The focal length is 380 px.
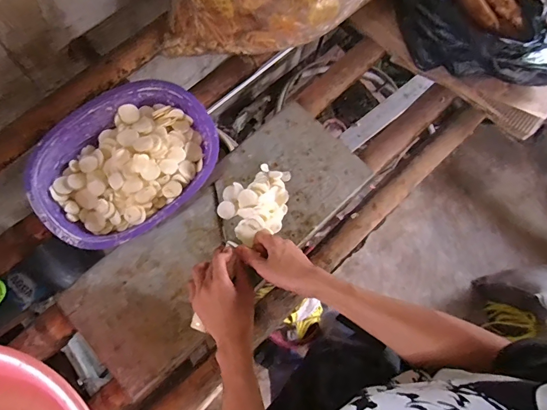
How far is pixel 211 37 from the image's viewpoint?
702mm

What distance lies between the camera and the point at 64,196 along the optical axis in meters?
0.610

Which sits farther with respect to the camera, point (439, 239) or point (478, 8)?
point (439, 239)

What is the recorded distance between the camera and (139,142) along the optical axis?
61.5cm

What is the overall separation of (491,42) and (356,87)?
1.155 m

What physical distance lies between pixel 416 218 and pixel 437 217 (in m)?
0.110

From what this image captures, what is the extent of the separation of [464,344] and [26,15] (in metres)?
0.820

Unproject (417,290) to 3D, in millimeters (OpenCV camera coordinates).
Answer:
(592, 354, 1600)

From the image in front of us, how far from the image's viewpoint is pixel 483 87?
2.432 ft

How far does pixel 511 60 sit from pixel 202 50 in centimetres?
56.2

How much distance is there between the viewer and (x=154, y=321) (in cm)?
57.9

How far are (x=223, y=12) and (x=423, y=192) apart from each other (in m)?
1.417

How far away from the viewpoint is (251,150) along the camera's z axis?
68.2 cm

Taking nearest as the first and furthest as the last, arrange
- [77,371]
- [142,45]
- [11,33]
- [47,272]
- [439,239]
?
1. [11,33]
2. [142,45]
3. [77,371]
4. [47,272]
5. [439,239]

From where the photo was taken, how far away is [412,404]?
13.78 inches

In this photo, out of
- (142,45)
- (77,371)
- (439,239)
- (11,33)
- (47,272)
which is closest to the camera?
(11,33)

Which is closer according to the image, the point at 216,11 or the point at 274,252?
the point at 274,252

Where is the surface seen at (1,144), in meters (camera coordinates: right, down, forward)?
(-0.497, -0.112, 0.663)

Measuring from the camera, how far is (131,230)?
1.979ft

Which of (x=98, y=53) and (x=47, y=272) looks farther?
(x=47, y=272)

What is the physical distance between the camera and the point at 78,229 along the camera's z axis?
60.1 cm

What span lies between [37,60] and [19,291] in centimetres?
66.4

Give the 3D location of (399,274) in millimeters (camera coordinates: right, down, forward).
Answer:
(518, 286, 1593)
